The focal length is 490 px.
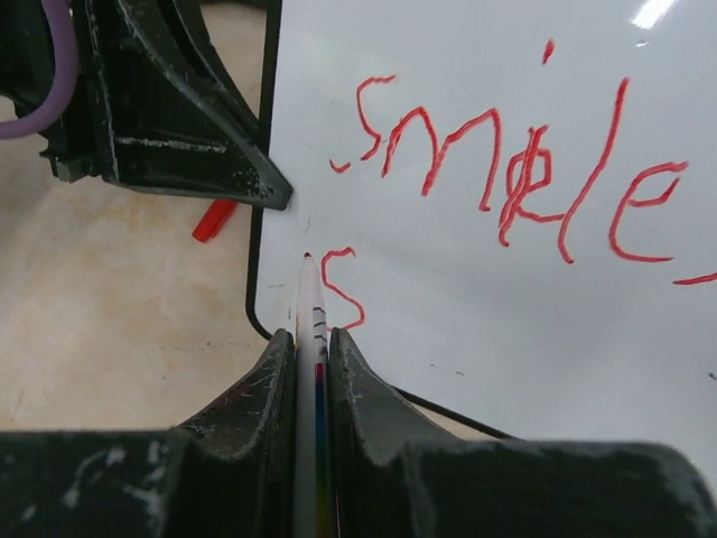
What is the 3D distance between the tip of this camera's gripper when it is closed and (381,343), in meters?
0.105

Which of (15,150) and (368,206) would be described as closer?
(368,206)

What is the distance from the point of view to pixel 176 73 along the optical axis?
0.630ft

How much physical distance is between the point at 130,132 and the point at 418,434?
199mm

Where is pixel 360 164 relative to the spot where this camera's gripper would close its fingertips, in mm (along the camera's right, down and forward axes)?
(13, -65, 56)

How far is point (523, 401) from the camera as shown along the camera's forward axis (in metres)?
0.236

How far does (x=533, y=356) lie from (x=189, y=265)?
22.2 cm

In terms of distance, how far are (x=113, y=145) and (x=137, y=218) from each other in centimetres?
13.9

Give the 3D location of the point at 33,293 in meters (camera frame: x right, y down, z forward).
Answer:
(-0.224, 0.016, 0.318)

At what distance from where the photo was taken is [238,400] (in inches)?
3.40

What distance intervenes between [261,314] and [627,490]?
247mm

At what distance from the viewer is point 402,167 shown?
0.199m

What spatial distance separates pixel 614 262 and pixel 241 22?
0.347 m

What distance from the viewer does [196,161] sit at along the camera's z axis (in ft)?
0.714

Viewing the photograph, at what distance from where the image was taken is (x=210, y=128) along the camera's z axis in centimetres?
20.6

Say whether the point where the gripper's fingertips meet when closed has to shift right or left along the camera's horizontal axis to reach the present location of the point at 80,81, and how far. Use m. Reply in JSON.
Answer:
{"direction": "left", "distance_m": 0.104}

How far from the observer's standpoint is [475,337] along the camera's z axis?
0.748 feet

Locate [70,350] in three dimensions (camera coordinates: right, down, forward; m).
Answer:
(-0.189, 0.053, 0.304)

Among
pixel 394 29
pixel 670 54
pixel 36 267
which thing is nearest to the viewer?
pixel 670 54

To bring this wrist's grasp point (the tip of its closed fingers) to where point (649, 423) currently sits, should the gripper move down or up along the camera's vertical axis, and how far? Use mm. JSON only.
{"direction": "down", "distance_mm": 46}

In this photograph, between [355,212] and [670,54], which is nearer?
[670,54]

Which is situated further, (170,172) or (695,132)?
(170,172)

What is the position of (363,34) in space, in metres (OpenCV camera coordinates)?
(0.002, -0.086, 0.178)

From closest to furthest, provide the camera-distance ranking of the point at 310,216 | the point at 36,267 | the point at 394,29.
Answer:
the point at 394,29
the point at 310,216
the point at 36,267

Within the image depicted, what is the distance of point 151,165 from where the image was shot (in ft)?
0.736

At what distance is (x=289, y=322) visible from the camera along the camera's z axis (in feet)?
0.870

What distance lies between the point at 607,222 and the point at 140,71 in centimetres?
19.5
